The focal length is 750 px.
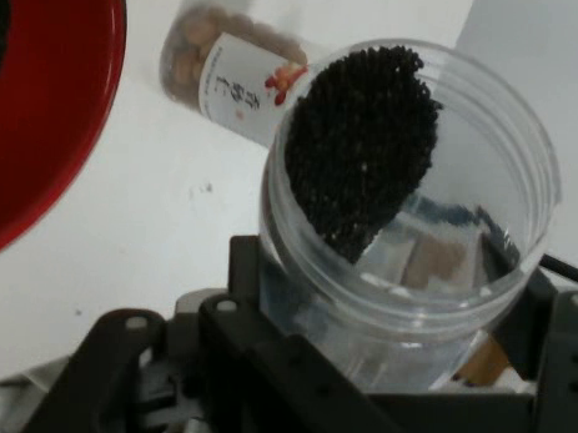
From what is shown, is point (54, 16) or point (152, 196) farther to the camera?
point (152, 196)

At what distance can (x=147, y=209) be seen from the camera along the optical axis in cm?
47.5

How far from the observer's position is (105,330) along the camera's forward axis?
135mm

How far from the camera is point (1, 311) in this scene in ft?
1.319

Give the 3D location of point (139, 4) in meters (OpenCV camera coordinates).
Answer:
(-0.078, -0.111, 0.386)

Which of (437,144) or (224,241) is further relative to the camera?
(224,241)

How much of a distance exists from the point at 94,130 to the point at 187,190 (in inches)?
7.71

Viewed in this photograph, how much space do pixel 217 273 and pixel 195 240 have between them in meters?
0.059

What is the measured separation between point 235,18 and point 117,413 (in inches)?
13.04

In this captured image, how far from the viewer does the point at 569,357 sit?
0.405 feet

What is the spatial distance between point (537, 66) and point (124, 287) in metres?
0.765

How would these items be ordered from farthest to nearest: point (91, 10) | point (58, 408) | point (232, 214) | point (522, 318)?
point (232, 214), point (91, 10), point (522, 318), point (58, 408)

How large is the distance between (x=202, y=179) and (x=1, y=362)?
17.5 centimetres

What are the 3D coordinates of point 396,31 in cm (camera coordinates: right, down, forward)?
(9.7, -16.7, 68.2)

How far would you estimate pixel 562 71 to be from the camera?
103.9 cm

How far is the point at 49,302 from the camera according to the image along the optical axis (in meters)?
0.433

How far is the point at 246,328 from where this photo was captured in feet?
0.437

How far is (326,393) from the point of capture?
0.108 meters

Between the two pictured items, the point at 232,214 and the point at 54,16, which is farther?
the point at 232,214

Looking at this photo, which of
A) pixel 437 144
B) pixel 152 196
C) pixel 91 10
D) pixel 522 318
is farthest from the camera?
pixel 152 196

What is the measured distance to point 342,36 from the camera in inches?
23.49

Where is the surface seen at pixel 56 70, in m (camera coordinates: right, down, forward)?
(-0.096, -0.061, 0.307)

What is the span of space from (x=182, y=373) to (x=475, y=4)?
3.350 ft
